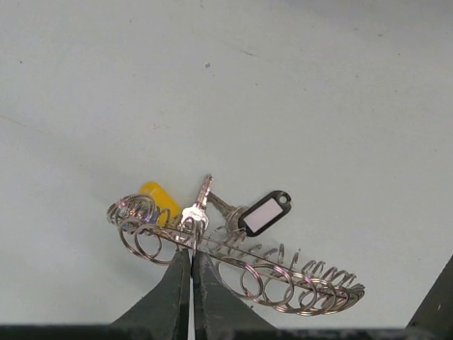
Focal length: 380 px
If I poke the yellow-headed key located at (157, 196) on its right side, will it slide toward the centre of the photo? no
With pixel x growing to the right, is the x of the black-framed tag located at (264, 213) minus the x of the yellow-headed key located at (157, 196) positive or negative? positive
